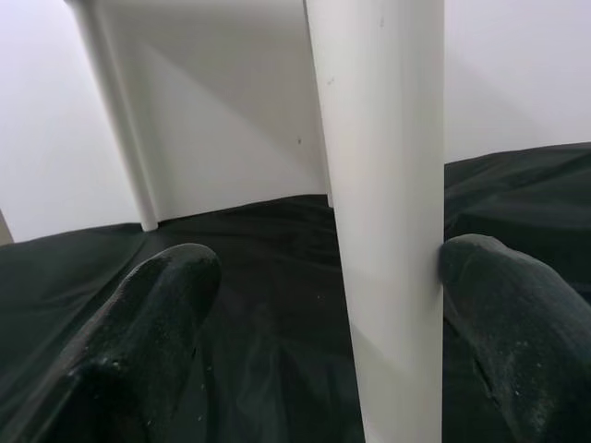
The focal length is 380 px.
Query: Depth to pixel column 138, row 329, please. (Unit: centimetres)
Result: 6.2
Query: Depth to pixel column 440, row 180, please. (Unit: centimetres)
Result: 9.8
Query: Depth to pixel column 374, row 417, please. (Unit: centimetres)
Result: 11.4
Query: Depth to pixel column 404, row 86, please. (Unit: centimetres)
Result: 8.5
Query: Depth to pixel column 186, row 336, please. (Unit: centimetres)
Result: 7.4
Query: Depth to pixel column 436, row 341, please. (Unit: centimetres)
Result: 10.7
